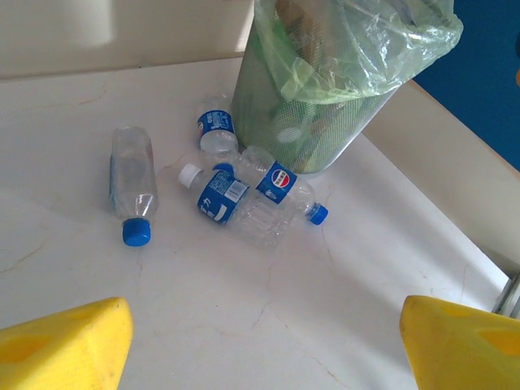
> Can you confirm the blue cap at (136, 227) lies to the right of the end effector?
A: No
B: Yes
A
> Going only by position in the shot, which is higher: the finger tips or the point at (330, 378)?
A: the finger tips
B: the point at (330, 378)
A
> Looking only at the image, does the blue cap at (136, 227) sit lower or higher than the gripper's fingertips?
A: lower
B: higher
B
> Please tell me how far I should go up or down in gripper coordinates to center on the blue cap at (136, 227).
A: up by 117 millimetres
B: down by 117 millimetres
B
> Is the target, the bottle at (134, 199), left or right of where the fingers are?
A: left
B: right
A
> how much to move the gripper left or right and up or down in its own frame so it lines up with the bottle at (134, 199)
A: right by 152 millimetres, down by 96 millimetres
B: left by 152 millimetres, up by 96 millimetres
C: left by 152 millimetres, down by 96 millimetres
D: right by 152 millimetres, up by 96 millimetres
C
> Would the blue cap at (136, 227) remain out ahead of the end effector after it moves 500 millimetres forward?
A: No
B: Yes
A
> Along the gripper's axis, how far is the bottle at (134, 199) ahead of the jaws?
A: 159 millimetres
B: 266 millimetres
B
